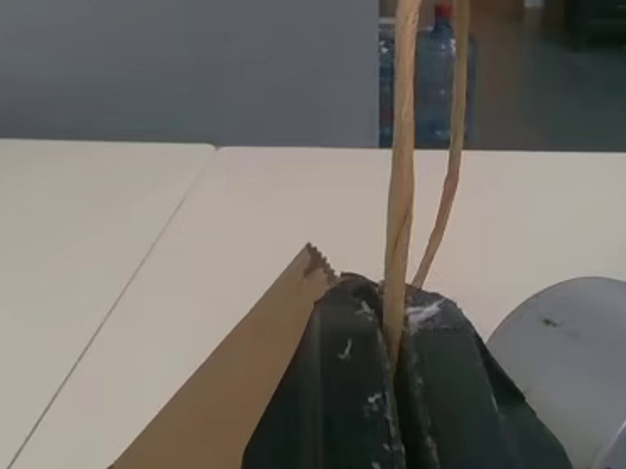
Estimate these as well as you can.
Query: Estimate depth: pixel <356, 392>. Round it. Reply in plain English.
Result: The distance between the lens and pixel <356, 392> is 7 centimetres.
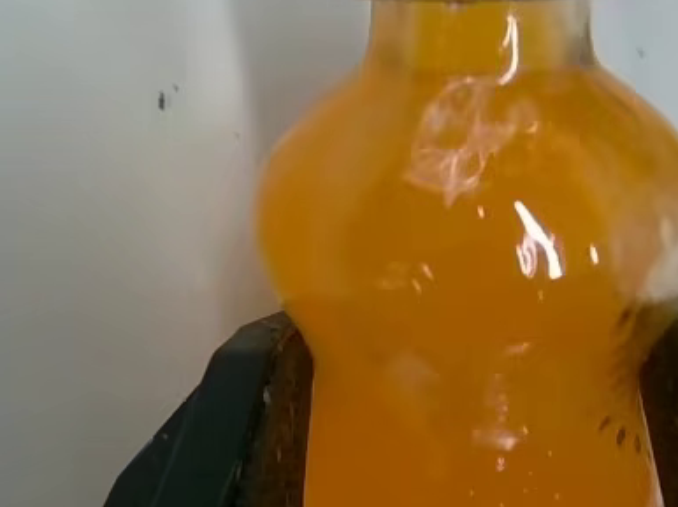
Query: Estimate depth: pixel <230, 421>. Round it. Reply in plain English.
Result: The distance between the lens and pixel <230, 421> is 7 centimetres.
